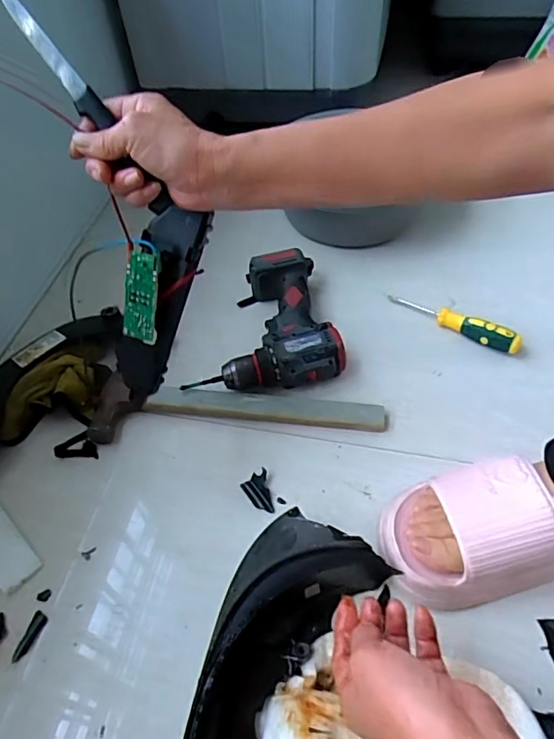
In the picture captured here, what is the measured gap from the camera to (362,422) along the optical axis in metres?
0.58

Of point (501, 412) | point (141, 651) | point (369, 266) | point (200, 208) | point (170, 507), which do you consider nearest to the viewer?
point (200, 208)

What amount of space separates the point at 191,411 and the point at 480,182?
0.39 m

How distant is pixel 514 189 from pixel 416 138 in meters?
0.07

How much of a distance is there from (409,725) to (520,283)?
0.59m

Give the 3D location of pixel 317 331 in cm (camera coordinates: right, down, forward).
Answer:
(4.8, -4.5, 60.8)

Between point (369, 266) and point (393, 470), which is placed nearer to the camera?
point (393, 470)

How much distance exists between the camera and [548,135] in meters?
0.30

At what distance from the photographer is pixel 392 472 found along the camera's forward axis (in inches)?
21.82

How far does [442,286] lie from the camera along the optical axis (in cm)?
72.2

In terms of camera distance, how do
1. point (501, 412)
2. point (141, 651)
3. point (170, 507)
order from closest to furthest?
point (141, 651)
point (170, 507)
point (501, 412)

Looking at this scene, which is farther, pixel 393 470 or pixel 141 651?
pixel 393 470

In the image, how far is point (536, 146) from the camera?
309 millimetres

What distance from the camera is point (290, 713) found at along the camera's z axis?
1.306 feet

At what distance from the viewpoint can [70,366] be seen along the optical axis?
0.61m

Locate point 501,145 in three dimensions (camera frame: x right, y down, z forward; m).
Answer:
(0.138, -0.139, 0.317)

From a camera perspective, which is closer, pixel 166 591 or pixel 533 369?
pixel 166 591

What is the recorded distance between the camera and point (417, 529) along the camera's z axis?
1.532 feet

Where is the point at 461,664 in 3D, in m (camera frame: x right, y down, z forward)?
(0.148, 0.238, 0.432)

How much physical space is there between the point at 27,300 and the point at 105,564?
352 millimetres

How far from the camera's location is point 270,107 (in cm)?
91.9

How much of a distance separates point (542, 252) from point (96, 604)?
2.340 feet

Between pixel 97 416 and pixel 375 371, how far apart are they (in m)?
0.34
